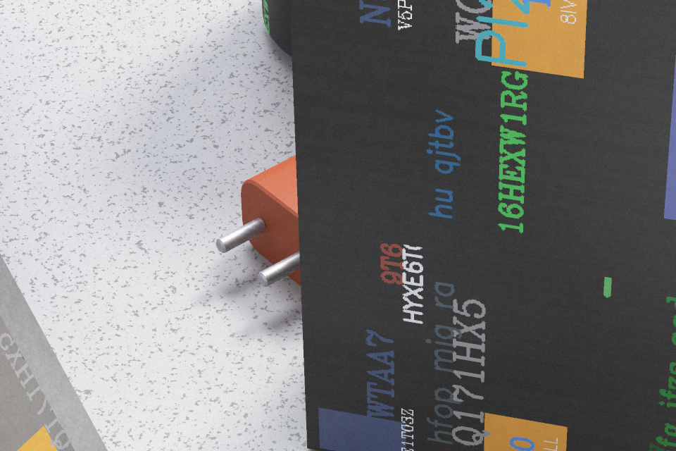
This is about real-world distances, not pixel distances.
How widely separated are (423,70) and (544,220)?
0.160 ft

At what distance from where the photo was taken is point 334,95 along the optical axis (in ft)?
2.058

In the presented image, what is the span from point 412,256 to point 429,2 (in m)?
0.076

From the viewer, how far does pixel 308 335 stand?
2.225 ft

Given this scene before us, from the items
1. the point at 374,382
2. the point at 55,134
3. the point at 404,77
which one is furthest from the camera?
the point at 55,134

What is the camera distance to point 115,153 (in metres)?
0.805

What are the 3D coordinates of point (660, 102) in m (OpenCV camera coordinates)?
(0.073, -0.028, 0.603)

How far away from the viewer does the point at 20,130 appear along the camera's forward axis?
2.672ft

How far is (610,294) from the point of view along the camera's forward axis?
643mm

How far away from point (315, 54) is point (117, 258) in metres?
0.164

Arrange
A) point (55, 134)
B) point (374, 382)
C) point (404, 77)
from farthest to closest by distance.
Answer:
point (55, 134)
point (374, 382)
point (404, 77)

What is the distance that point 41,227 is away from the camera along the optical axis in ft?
2.554

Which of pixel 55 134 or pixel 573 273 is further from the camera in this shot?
pixel 55 134

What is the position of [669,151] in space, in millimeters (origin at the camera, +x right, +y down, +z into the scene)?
(76, -17, 611)

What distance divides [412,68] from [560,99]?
1.37 inches

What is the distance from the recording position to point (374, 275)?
659 millimetres

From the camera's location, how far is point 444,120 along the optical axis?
62.3 cm

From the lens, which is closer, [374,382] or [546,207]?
[546,207]

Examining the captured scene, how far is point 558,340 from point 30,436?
5.14 inches

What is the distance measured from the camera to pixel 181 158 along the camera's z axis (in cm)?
80.2

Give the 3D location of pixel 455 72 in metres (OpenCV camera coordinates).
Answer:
(0.027, -0.035, 0.613)

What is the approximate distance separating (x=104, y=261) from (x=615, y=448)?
0.561ft
